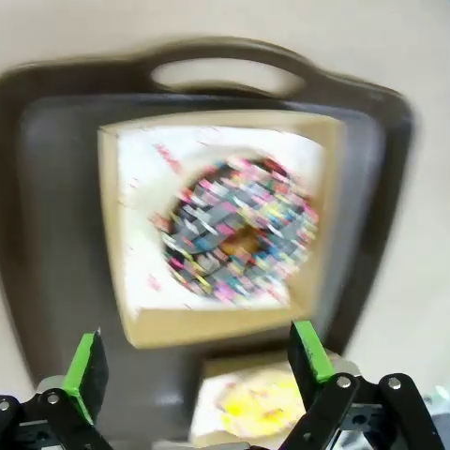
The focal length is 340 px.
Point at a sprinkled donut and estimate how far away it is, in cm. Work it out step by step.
Pixel: (240, 229)
Endpoints: (178, 280), (296, 181)
Apparent size = sqrt((296 - 178)**2 + (280 - 181)**2) = 154 px
Real size ~ 8.8 cm
Depth = focal length * real size / apparent size = 340 * 8.8 / 154 = 19.4 cm
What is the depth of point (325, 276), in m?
0.272
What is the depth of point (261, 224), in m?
0.187
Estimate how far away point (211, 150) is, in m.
0.199
